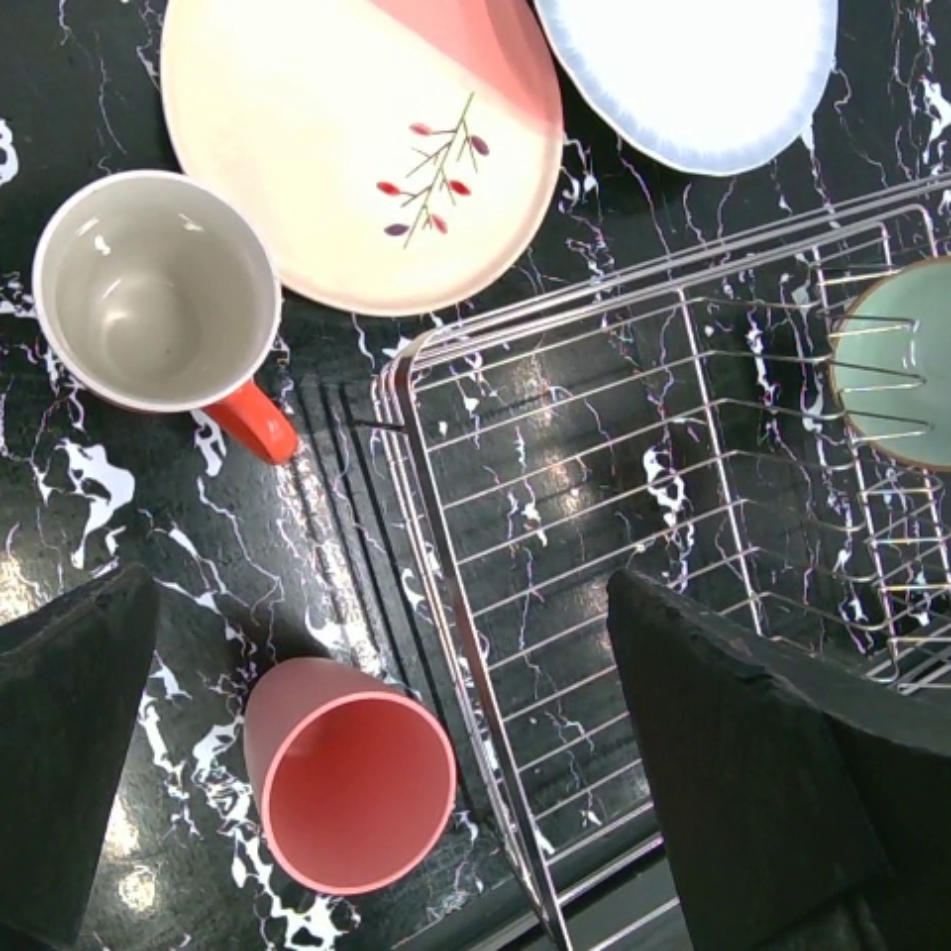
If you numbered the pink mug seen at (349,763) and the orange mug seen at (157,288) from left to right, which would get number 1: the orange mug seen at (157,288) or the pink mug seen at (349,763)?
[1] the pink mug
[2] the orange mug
2
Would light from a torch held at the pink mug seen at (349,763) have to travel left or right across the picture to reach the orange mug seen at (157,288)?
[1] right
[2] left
2
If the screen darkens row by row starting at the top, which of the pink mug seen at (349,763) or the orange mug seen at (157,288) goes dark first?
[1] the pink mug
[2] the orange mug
2
